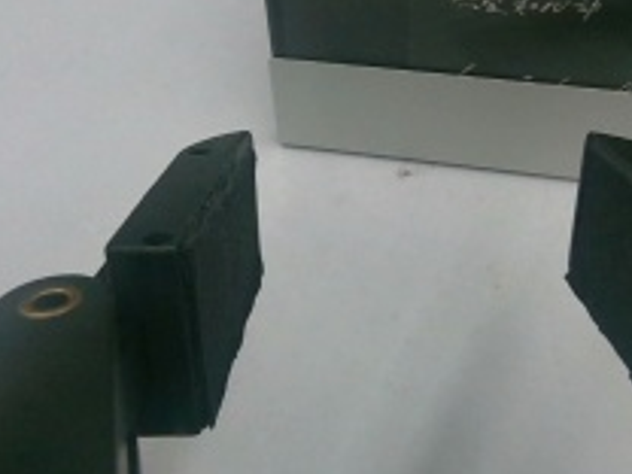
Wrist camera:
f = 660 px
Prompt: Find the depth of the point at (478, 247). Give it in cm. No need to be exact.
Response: Roughly 17 cm.

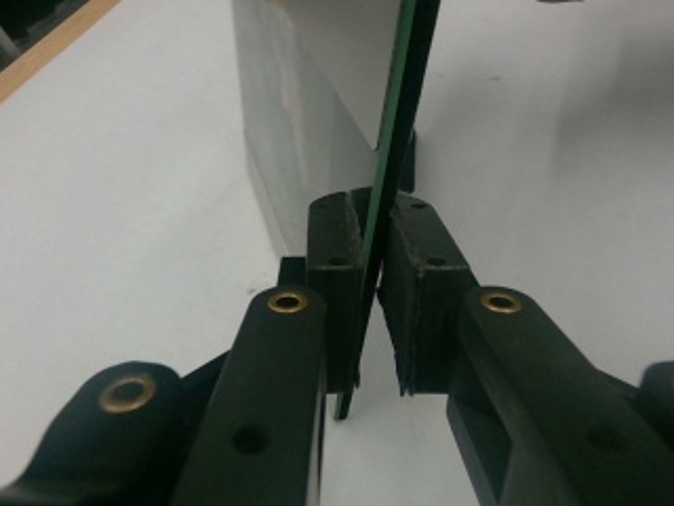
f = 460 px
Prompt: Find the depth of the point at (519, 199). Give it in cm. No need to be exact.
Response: Roughly 23 cm.

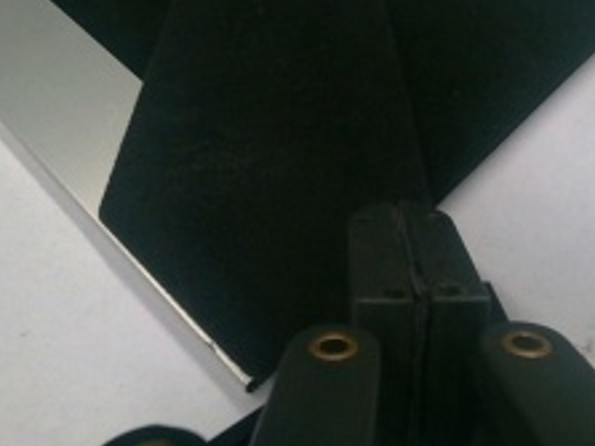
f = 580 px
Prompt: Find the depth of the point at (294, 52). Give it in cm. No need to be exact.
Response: Roughly 13 cm.

